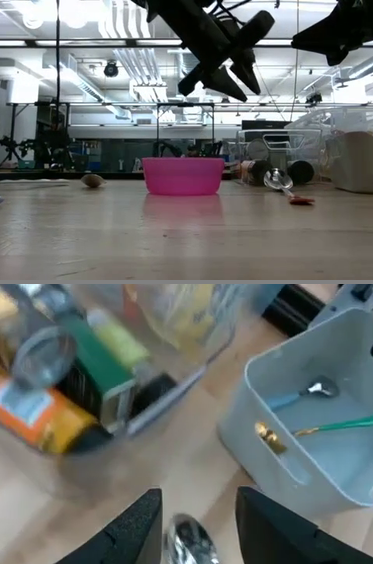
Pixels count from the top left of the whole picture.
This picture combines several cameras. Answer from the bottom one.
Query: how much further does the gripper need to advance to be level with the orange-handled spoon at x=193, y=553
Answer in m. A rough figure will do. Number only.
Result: 0.11
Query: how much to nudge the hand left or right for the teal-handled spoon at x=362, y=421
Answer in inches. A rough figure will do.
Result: right: 7
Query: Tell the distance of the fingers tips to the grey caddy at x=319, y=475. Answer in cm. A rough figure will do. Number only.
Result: 15
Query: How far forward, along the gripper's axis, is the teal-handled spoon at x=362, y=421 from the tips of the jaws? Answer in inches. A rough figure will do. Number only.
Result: 8
